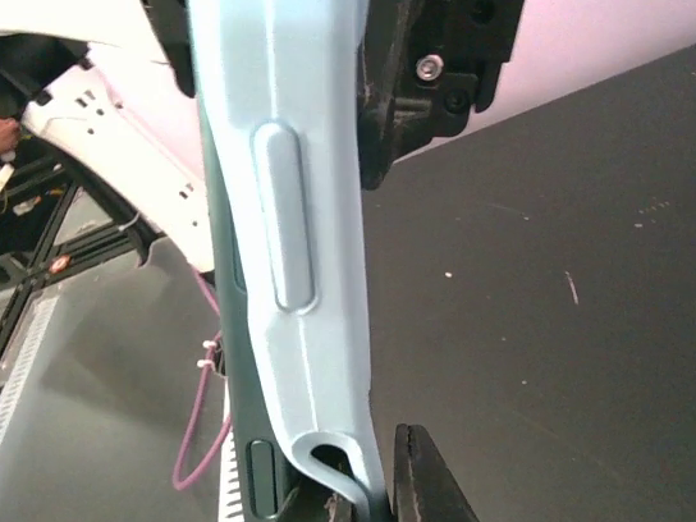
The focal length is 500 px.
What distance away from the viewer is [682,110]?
596mm

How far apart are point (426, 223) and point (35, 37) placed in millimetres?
434

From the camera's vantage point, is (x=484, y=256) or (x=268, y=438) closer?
(x=268, y=438)

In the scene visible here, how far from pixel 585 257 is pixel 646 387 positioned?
0.15 meters

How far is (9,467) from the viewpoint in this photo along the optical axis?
61.5 centimetres

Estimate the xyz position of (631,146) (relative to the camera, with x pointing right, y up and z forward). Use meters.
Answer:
(0.337, 0.136, 0.589)

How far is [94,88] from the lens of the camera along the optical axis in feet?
1.33

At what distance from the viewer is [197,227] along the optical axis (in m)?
0.45

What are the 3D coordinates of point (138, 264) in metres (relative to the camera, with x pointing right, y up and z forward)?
(-0.342, -0.006, 0.824)

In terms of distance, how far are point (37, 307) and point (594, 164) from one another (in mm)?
885

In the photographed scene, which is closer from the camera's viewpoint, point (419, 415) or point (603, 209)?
point (419, 415)

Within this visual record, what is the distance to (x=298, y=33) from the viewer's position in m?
0.05

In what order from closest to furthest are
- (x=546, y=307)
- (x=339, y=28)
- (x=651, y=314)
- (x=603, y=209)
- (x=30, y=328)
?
(x=339, y=28), (x=651, y=314), (x=546, y=307), (x=603, y=209), (x=30, y=328)

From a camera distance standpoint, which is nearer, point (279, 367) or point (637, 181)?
point (279, 367)

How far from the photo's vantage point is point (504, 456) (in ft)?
1.32

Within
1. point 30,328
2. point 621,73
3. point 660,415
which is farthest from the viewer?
point 30,328

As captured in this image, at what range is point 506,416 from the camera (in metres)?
0.43

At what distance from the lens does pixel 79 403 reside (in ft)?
2.12

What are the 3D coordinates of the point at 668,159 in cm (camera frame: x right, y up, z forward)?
(35.9, 11.4, 55.3)

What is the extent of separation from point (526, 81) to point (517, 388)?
19.96 inches

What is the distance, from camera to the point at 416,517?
0.06m

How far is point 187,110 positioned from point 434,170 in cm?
36.0
